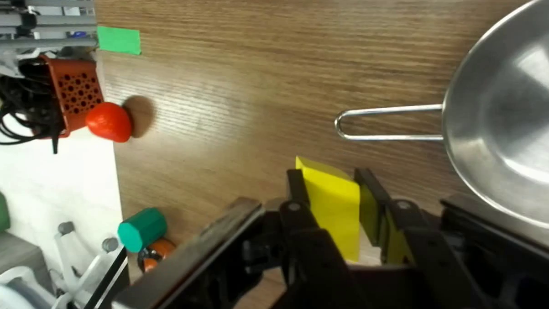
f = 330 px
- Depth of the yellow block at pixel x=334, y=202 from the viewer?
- 6.2 inches or so.
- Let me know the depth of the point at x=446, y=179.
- It's roughly 9.5 inches from the lens.
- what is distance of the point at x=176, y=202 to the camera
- The point at x=176, y=202 sits about 14.8 inches away.
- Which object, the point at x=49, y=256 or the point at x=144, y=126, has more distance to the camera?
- I'd go with the point at x=49, y=256.
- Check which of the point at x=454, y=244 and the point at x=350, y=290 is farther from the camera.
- the point at x=454, y=244
